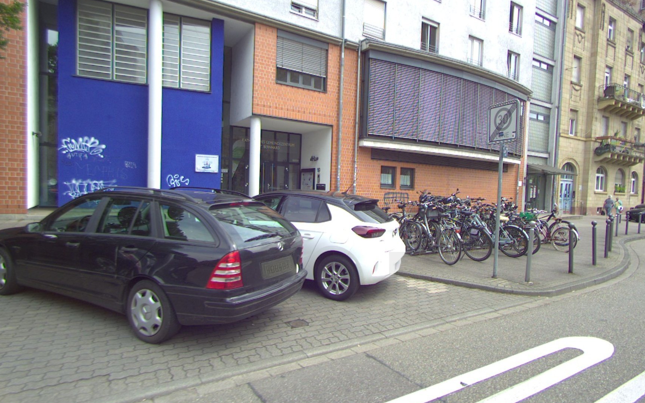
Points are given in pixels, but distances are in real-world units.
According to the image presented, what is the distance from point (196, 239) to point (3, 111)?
10.4 metres

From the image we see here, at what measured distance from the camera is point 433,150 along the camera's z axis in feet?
60.0

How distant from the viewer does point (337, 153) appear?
15.9m

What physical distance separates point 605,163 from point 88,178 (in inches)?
1360

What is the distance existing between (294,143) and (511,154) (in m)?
13.2

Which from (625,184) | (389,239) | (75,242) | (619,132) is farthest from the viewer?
(625,184)

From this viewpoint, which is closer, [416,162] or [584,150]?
[416,162]

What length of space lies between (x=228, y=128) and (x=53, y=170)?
6617 mm

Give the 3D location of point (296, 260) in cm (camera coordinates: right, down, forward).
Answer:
(-34, 73, 470)

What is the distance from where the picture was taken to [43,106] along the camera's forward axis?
1456 centimetres

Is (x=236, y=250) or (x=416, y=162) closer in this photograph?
(x=236, y=250)

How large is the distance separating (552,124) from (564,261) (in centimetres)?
2197

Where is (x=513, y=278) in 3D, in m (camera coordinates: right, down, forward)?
(3.26, 1.26, 6.31)

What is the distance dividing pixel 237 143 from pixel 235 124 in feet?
3.57

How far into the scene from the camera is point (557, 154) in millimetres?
26068

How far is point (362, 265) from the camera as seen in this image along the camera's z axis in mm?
4902

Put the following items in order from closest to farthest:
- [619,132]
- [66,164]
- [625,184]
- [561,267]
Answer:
[561,267], [66,164], [619,132], [625,184]

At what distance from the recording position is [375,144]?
665 inches

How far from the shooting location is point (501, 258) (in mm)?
7865

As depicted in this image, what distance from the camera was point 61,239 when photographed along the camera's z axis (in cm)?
391

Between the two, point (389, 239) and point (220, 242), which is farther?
point (389, 239)

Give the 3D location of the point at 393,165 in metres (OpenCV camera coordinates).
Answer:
(3.45, -1.68, 17.81)

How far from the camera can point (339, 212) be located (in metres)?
5.17
